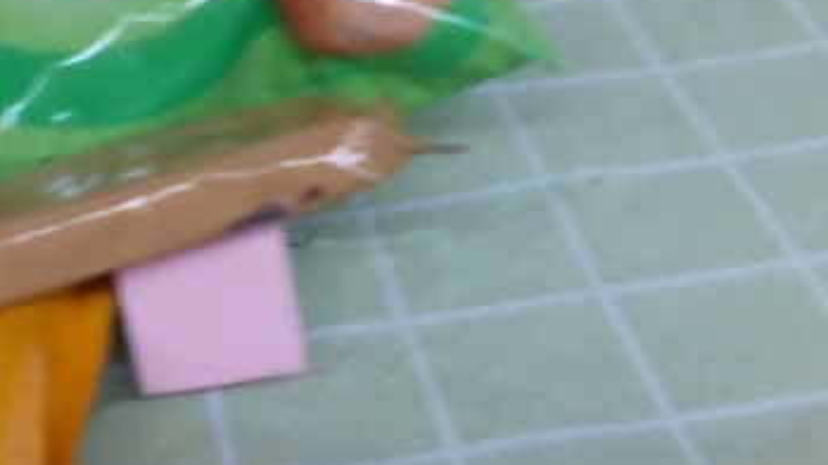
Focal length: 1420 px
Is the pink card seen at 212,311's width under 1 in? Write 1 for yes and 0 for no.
0

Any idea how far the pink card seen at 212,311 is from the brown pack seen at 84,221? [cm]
3.7

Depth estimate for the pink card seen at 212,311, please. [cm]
29.7

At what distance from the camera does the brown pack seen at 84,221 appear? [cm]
27.8

